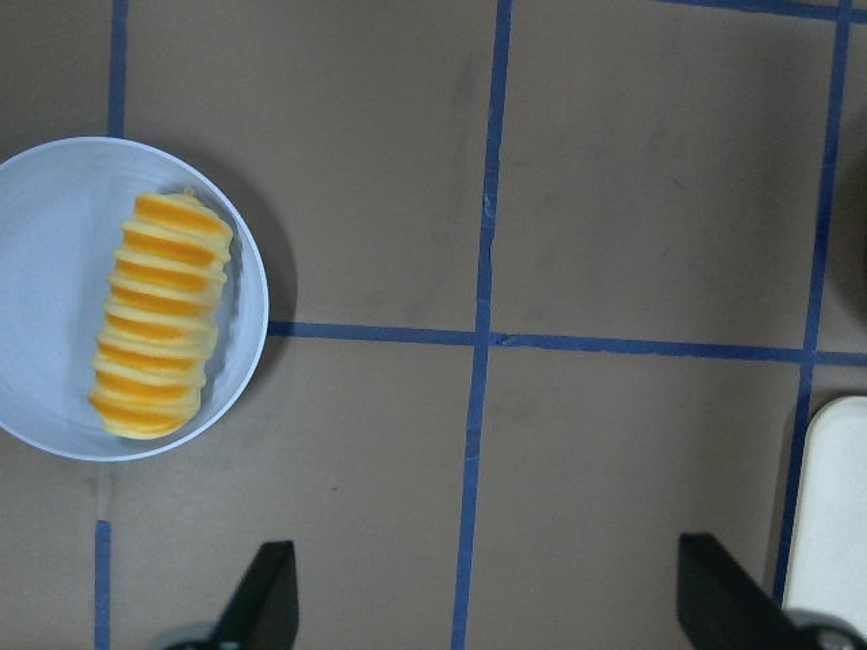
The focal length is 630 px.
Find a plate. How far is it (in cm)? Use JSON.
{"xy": [68, 190], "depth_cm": 39.9}
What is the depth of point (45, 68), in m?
0.396
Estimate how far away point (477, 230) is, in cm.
42.5
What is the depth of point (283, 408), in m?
0.428
